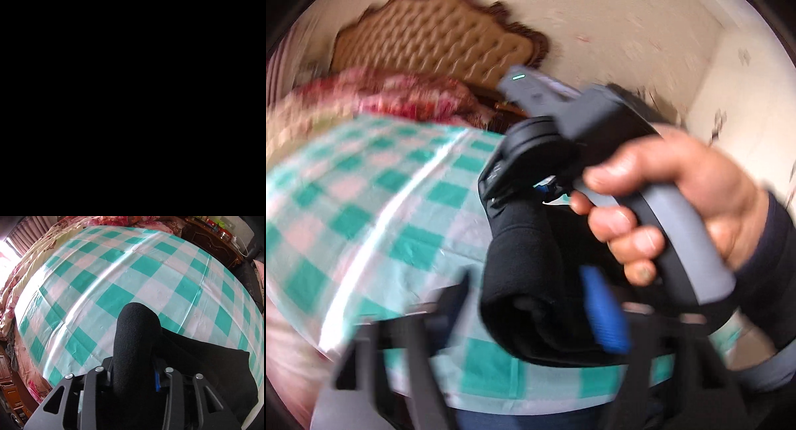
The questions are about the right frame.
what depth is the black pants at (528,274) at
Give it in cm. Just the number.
9.7

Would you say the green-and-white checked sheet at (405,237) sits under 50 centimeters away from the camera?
yes

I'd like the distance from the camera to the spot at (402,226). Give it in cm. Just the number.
22.0

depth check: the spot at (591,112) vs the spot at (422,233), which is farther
spot at (422,233)

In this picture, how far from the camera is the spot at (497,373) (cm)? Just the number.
13.5

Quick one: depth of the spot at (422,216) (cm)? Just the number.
24.5

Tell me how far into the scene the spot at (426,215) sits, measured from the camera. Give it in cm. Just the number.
24.8

